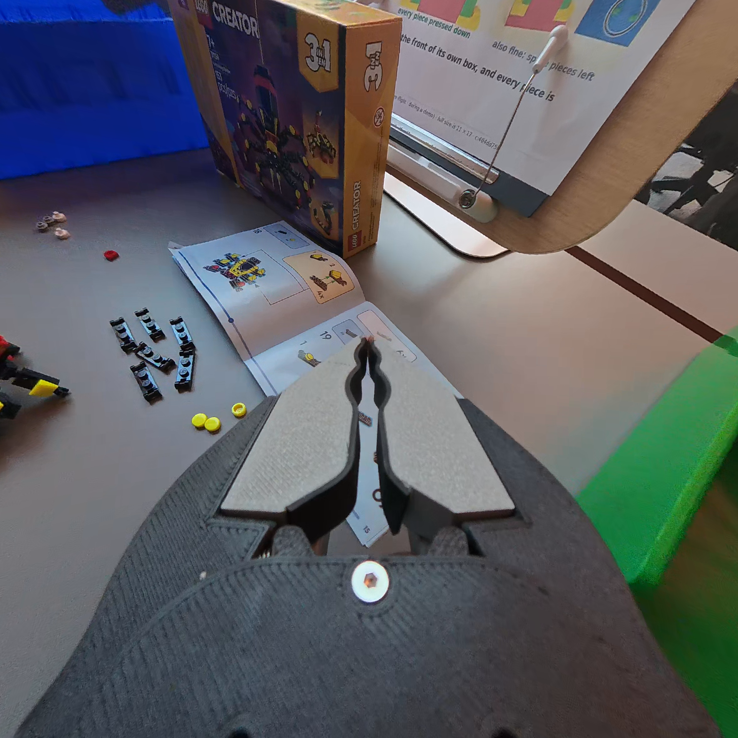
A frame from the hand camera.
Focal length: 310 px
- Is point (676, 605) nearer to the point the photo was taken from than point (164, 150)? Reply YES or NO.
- YES
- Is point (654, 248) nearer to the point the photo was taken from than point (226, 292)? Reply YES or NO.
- NO
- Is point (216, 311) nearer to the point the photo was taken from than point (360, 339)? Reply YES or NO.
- NO
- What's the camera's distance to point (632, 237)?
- The depth is 33.2 cm.
